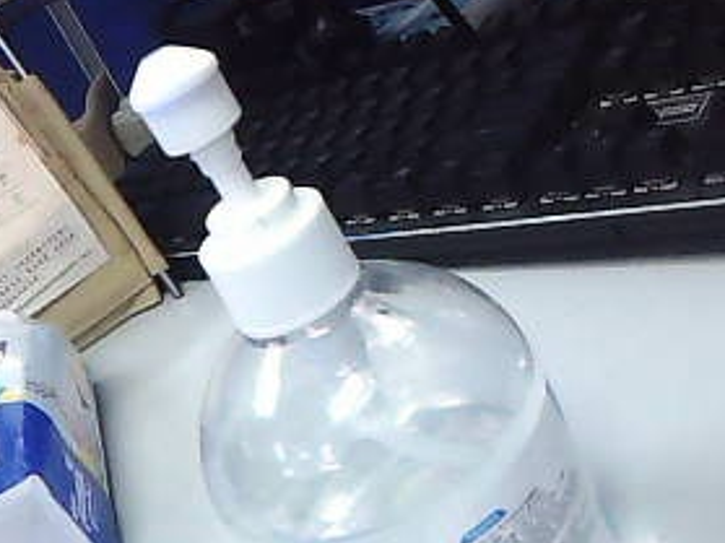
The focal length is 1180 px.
Q1. In three-dimensional space, how far apart are point <609, 113> and the bottle located at <409, 510>? Measure in inches. Tell me briefly.
A1. About 9.0 in, straight-line.

Q2. Check whether the bottle located at <409, 510> lies at a greater depth than point <81, 484>. (Y/N)
A2. N

Q3. From where the camera sits, does point <68, 271> lie nearer than point <232, 164>? (Y/N)
A3. N

